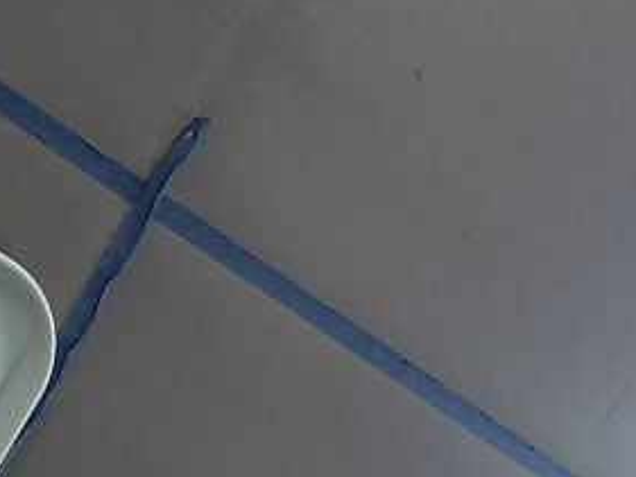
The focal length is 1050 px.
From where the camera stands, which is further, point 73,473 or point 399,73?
point 399,73

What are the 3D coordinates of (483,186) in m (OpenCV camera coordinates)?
(0.071, -0.023, 0.475)

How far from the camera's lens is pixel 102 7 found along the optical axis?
1.226 feet

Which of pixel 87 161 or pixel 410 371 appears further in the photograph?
pixel 410 371

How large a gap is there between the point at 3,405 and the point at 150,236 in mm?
82

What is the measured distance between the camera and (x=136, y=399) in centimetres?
38.7

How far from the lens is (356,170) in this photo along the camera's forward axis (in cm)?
43.8

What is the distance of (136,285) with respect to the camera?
1.265ft

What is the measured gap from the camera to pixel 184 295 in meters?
0.396

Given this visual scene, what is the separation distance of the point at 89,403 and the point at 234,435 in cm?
6.2

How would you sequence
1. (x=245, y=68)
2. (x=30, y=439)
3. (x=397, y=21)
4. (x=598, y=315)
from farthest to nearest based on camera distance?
(x=598, y=315), (x=397, y=21), (x=245, y=68), (x=30, y=439)

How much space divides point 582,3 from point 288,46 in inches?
6.35

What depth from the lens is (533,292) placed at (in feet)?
1.617

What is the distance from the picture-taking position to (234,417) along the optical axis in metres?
0.410

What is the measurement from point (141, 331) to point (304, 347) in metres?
0.072

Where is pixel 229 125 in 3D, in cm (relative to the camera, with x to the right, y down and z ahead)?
(-3.4, -4.4, 40.4)

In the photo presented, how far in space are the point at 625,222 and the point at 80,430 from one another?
284 millimetres

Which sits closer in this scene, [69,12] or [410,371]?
[69,12]

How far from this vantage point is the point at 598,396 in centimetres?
51.7

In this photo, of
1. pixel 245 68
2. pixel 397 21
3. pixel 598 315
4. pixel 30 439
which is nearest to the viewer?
pixel 30 439

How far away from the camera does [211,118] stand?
0.400m

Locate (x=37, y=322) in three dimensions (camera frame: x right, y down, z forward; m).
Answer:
(-0.096, 0.029, 0.355)
